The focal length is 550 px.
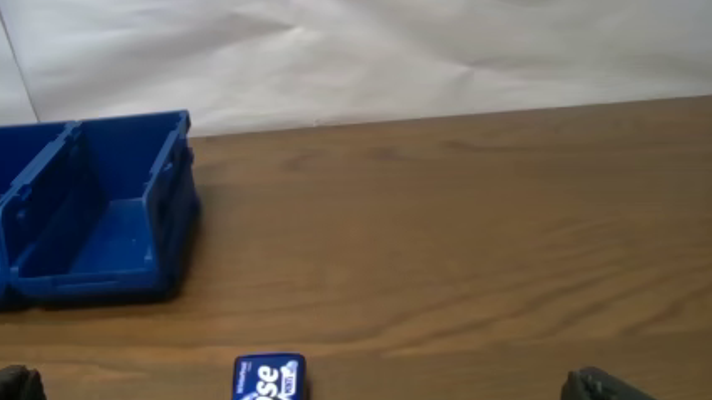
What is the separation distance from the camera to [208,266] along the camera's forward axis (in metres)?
0.404

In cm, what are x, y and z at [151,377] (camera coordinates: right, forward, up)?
(-12.0, 31.2, -10.4)

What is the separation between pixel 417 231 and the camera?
0.438 m

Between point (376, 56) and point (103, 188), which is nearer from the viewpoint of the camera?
point (103, 188)

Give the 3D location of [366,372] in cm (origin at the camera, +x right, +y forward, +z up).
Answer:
(0.5, 31.6, -9.9)

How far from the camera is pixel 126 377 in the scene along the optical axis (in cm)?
31.2

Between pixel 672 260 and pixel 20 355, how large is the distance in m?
0.440

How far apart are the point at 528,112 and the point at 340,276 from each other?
0.351 metres

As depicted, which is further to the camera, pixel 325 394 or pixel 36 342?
pixel 36 342

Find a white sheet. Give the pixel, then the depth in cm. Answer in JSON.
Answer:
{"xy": [362, 9], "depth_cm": 55.0}

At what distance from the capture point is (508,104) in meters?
0.629

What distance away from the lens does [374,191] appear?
0.495 meters

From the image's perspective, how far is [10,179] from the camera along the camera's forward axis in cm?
46.3

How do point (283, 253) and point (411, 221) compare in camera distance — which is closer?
point (283, 253)

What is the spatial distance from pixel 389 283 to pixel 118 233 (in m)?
0.226

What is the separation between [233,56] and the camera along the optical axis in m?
0.557

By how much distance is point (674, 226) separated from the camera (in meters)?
0.435

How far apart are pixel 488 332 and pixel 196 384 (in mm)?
177
